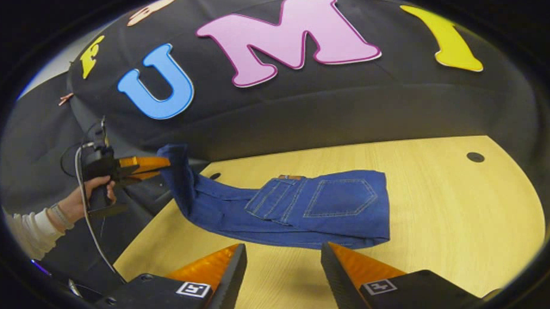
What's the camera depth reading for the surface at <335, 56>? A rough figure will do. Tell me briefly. That's 0.33 metres.
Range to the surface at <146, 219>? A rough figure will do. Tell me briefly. 0.63 metres.
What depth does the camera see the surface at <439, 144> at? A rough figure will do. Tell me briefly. The camera is 0.36 metres from the surface at <439, 144>.
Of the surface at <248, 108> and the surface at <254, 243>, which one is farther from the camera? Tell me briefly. It would be the surface at <248, 108>.
